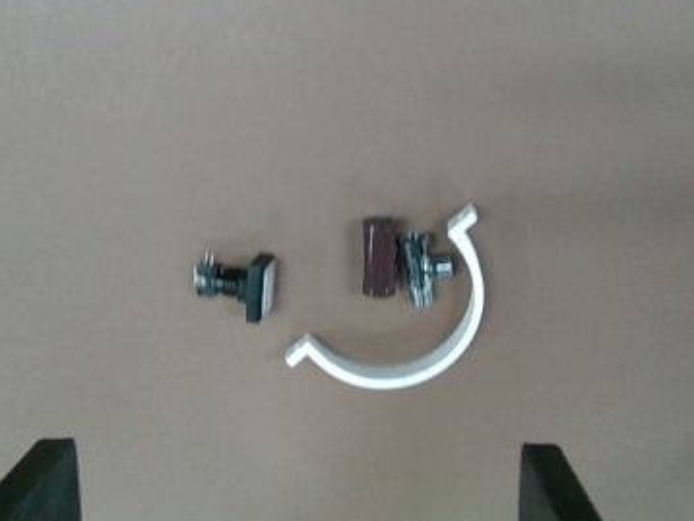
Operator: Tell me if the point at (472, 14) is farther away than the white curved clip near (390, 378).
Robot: Nope.
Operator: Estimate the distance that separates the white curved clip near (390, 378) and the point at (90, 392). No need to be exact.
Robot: 266 mm.
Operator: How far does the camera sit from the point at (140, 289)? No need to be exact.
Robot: 636 mm.
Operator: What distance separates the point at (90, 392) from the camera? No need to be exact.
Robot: 672 mm.
